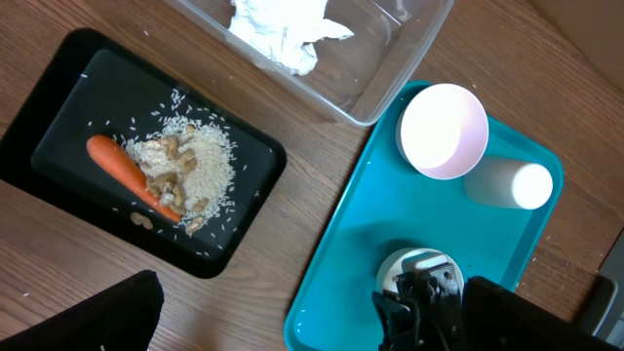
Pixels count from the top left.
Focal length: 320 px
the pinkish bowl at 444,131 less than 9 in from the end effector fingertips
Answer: No
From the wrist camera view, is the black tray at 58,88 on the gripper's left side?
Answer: Yes
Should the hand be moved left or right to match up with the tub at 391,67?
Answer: Right, no doubt.
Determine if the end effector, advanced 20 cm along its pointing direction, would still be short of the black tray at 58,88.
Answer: Yes
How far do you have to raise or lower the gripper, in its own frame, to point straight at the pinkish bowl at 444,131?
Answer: Go 6.2 cm down.
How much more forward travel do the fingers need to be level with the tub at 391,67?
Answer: Around 33.0 cm forward.
